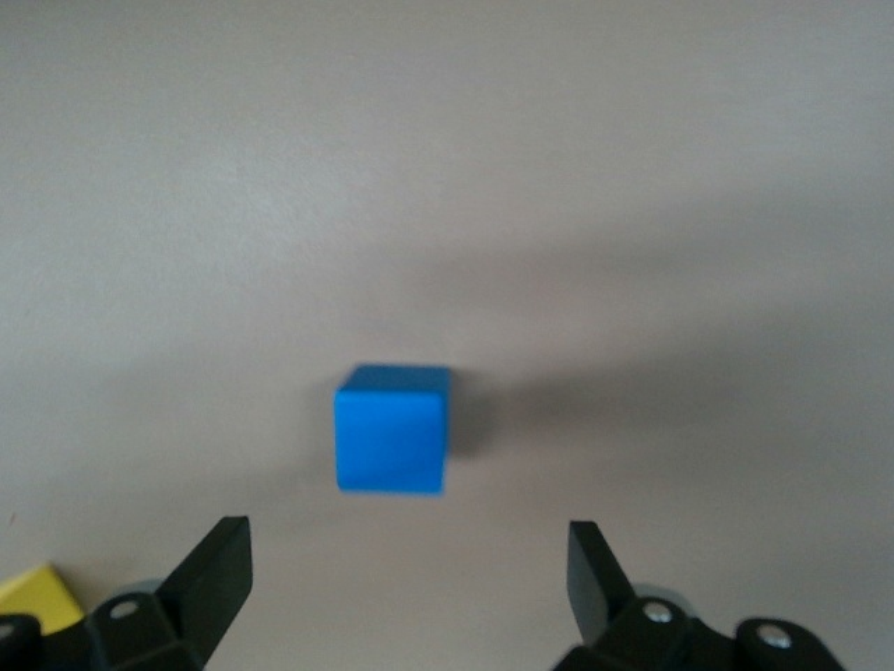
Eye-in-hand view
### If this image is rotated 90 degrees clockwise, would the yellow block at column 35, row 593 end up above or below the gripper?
above

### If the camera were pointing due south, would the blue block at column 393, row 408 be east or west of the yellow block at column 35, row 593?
west

